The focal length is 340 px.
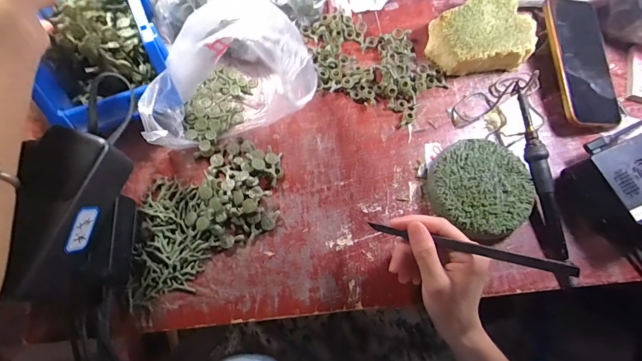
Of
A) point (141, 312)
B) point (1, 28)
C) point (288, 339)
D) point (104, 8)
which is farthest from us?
point (288, 339)

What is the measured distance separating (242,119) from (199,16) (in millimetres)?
112

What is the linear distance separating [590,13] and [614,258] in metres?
0.29

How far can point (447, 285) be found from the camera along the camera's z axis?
282 millimetres

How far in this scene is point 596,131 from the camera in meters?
0.40

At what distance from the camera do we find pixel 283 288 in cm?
33.9

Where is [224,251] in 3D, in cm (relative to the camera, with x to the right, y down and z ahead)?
(-9.8, 7.2, 34.8)

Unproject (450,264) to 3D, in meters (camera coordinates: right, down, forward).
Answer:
(0.110, 0.071, 0.292)

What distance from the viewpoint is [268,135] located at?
1.277 feet

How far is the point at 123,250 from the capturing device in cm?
31.6

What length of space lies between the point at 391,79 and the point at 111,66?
296 mm

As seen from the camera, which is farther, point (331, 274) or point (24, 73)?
point (331, 274)

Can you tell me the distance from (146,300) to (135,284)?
0.72 inches

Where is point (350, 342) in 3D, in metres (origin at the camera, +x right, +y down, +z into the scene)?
(0.043, 0.237, 0.502)

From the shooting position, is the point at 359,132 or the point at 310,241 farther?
the point at 359,132

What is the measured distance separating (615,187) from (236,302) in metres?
0.38

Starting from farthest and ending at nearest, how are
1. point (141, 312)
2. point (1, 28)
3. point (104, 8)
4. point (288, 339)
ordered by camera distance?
point (288, 339) → point (104, 8) → point (141, 312) → point (1, 28)

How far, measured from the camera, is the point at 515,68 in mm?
432

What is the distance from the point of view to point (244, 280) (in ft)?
1.11

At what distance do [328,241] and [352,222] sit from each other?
3.2 centimetres

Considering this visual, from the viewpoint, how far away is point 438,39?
40.5 cm

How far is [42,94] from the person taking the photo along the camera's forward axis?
31.9cm

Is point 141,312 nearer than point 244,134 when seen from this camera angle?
Yes
